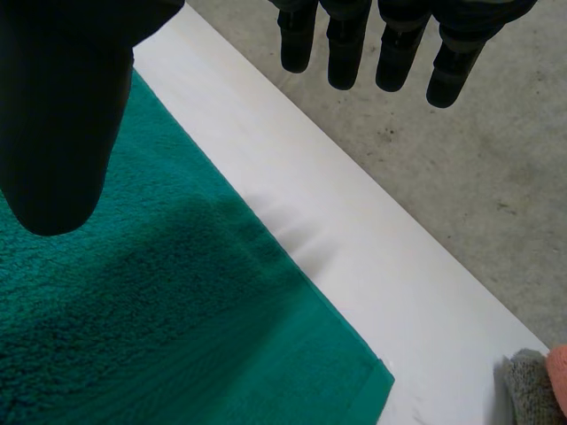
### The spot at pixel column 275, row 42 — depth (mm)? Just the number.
634

